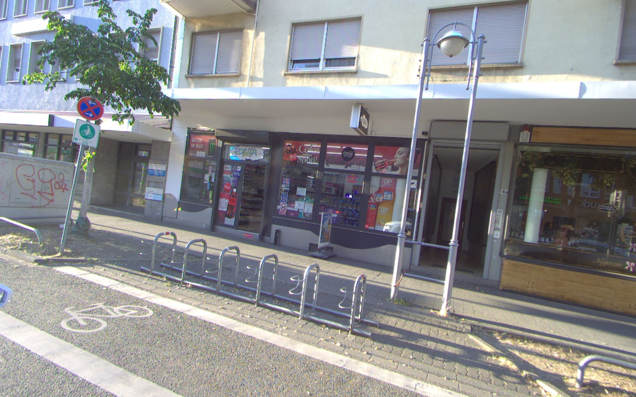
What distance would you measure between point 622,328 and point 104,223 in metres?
12.7

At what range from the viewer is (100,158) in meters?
13.2

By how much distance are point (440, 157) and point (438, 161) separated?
2.03 feet

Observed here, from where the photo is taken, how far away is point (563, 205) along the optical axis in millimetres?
15332

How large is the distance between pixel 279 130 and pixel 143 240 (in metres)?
4.70

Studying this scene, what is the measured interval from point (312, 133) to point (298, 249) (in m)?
3.25

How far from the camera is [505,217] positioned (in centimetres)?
751

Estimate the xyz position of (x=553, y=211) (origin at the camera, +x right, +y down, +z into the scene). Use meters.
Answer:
(11.12, 0.19, 15.51)

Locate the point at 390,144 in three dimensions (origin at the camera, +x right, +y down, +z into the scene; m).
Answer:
(1.84, -1.57, 8.49)

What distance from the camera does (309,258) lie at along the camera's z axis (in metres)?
8.36

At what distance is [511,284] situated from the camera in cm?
733

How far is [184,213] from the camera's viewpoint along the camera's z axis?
36.9ft

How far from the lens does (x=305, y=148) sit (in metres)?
9.54

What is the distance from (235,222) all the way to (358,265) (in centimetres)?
433

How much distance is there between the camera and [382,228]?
8653mm

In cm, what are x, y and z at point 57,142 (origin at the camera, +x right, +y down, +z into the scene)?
(-1199, -288, 1497)

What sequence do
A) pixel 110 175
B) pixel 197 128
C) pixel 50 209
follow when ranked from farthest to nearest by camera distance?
pixel 110 175, pixel 197 128, pixel 50 209

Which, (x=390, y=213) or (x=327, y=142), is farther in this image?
(x=327, y=142)

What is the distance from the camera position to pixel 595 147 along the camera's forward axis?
6.85 m

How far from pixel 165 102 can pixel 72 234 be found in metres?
3.43

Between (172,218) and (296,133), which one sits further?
(172,218)

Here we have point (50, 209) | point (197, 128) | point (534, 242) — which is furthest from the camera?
point (197, 128)

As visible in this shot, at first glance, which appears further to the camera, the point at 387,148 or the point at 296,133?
the point at 296,133
